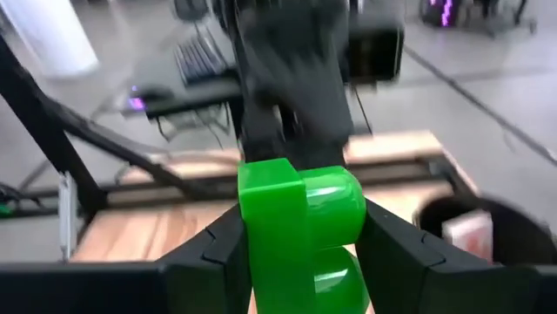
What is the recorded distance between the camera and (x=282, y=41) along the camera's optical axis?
0.150 meters

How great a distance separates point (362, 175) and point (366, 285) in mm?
522

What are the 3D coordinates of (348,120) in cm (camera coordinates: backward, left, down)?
(-12.6, -3.1, -1.7)

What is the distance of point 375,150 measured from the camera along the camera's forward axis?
0.663 meters

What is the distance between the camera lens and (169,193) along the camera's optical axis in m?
0.598

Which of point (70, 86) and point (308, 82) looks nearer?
point (308, 82)

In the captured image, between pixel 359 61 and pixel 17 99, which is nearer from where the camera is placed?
pixel 359 61

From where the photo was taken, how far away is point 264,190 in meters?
0.077

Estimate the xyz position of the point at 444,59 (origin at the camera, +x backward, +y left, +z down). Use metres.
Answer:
(-3.318, -1.961, -1.166)

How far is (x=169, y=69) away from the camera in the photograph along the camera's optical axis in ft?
3.440

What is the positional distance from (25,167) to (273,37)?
2909 mm

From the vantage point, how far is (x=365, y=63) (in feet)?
0.703

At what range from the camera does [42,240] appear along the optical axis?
538mm

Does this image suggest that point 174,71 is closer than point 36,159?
Yes

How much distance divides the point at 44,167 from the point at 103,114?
2.888 ft

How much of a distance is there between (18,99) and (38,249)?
280mm

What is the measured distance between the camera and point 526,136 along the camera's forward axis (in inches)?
80.62

